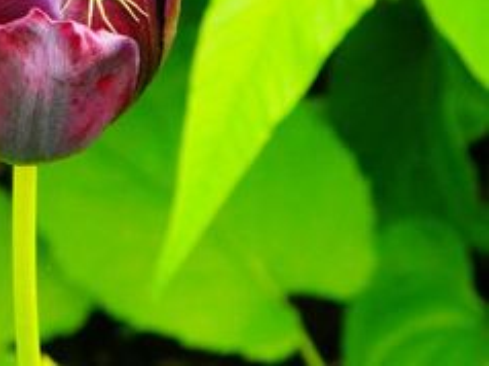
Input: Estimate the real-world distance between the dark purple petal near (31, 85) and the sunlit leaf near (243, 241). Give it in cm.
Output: Close to 32.8 centimeters.
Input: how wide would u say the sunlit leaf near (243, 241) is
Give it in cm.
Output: About 8.2 centimeters across.
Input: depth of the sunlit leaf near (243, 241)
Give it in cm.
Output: Approximately 78.1 centimeters.
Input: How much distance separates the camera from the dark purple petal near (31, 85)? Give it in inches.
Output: About 18.2 inches.
